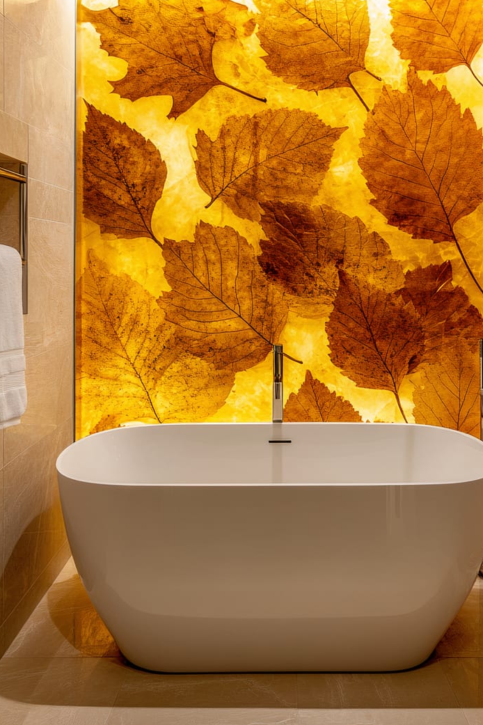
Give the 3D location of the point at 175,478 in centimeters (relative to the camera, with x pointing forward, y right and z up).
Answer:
(309, -29, -50)

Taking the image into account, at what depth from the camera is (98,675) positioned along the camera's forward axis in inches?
92.1

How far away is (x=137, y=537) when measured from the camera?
2.14m

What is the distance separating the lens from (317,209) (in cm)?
316

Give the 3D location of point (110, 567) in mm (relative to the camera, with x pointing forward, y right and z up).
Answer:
(2182, -397, -618)

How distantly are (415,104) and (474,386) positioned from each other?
1357mm

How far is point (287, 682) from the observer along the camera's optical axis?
2260 millimetres

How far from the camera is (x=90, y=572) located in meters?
2.24

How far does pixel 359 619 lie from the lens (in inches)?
86.1

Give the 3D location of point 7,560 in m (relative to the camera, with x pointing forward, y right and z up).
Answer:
(2.49, -0.80, -0.68)

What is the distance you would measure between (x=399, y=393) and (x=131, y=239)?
1457 millimetres

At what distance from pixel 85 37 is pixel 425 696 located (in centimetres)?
300

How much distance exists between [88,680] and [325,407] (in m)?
1.52

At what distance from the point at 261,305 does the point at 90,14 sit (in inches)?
62.1

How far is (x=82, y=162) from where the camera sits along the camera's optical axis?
3182mm

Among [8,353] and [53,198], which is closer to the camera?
[8,353]

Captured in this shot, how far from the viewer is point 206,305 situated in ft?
10.6

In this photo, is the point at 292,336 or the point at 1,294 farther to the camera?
the point at 292,336

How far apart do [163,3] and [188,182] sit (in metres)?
0.84

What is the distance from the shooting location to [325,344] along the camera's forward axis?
10.6 feet

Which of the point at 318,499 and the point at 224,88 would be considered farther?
the point at 224,88
